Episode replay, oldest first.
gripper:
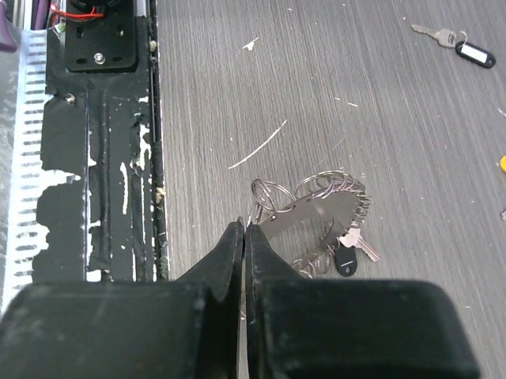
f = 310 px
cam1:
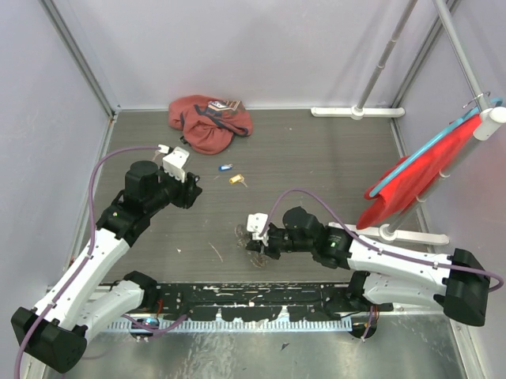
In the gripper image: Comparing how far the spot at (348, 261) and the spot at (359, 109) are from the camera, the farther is the spot at (359, 109).
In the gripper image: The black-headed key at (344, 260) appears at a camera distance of 11.0 inches.
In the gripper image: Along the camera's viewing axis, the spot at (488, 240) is 11.8 inches out.
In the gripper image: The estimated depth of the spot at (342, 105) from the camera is 12.9 inches.
